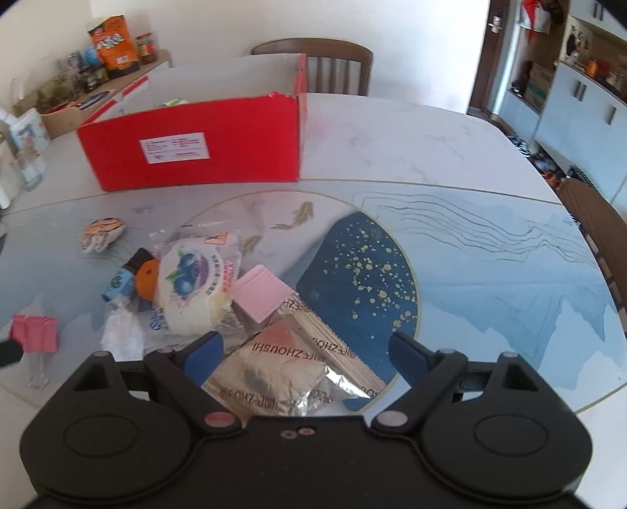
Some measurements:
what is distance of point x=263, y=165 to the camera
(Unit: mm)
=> 308 millimetres.
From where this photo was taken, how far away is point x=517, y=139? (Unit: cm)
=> 188 centimetres.
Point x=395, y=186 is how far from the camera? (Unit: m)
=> 0.32 metres.
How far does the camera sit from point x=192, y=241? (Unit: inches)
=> 8 inches.
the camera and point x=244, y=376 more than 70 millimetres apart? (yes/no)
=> Yes.
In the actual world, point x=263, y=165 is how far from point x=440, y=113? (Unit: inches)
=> 16 inches.
